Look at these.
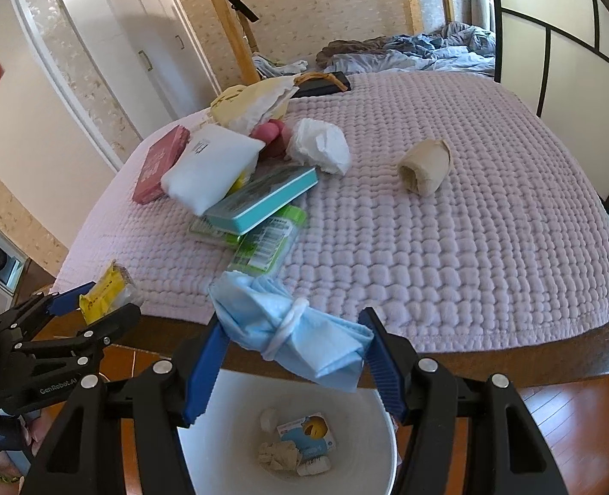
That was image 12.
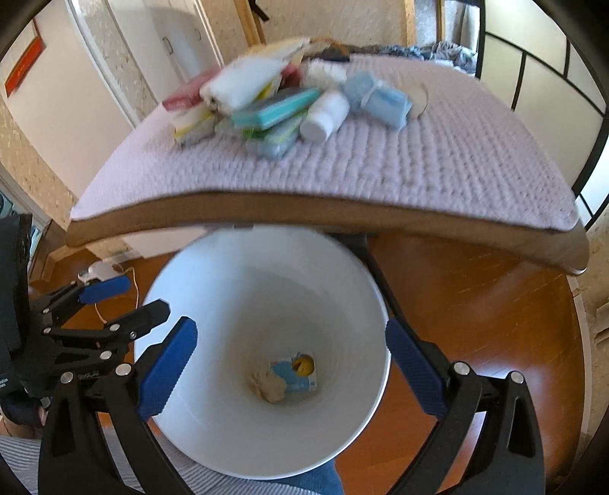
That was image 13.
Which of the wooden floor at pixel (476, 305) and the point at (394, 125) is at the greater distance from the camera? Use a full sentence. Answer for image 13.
Comparing how far the wooden floor at pixel (476, 305) and the point at (394, 125) are from the camera, the farther is the wooden floor at pixel (476, 305).
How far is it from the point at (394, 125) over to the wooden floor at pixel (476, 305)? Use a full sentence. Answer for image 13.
distance from the point at (394, 125) to the wooden floor at pixel (476, 305) is roughly 1111 millimeters
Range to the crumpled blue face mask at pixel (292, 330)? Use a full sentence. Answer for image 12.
In camera coordinates, the crumpled blue face mask at pixel (292, 330) has a depth of 95 millimeters.
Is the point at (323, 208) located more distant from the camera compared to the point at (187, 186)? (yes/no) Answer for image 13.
No.
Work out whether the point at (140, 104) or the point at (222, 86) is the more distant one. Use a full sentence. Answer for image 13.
Seen from the camera, of the point at (140, 104) and the point at (222, 86) the further one is the point at (140, 104).
